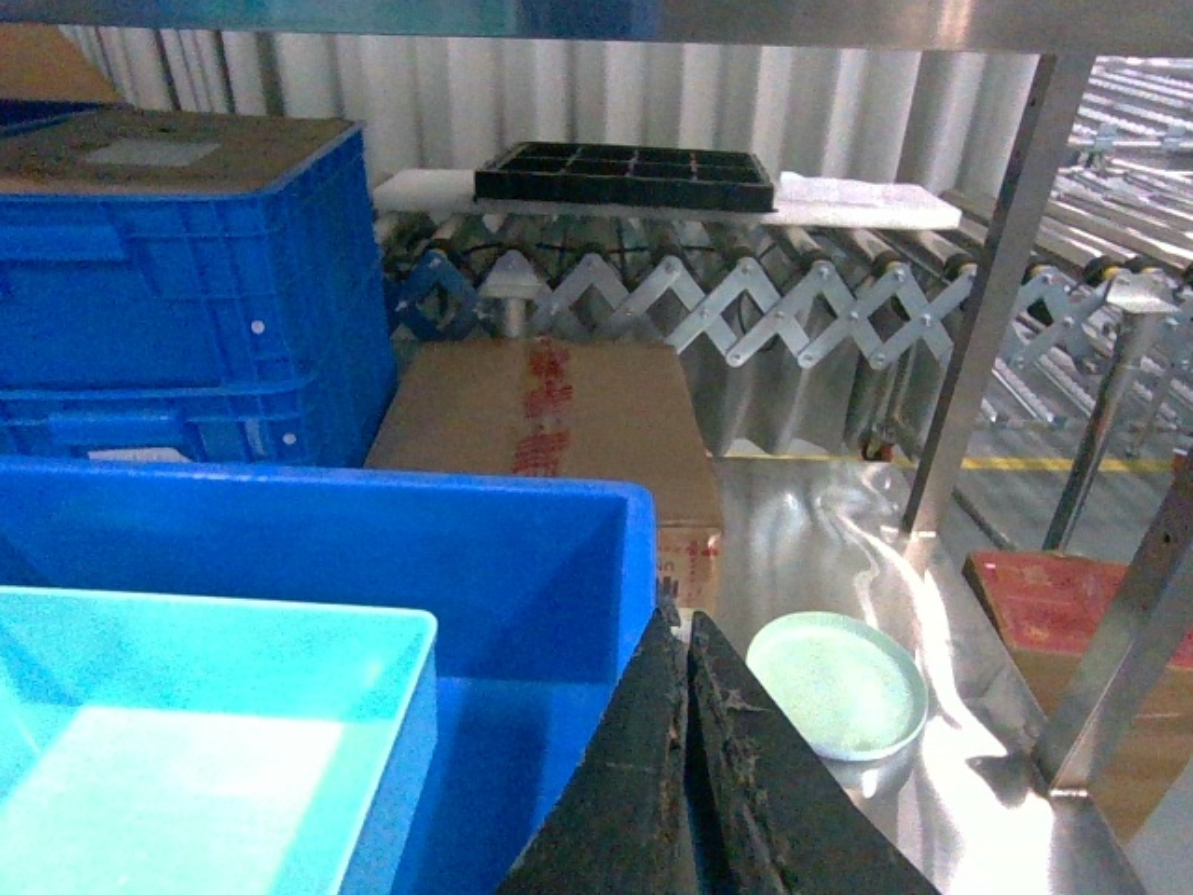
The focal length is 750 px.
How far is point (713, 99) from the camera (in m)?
1.501
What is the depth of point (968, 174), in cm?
151.2
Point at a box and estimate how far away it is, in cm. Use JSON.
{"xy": [189, 748], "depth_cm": 49.0}
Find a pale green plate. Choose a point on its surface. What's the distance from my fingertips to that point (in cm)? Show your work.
Where the fingertips would meet: pixel (669, 632), depth ≈ 10.1 cm
Pale green plate: pixel (836, 685), depth ≈ 78.2 cm
Ahead = object depth − fingertip depth = 78.2 − 10.1 = 68.1 cm
Right of the fingertips ≈ 23.6 cm
Down from the fingertips ≈ 21.1 cm
Straight-line distance = √(ahead² + right² + down²) = √(68.1² + 23.6² + 21.1²) = 75.1 cm
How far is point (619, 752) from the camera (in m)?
0.072
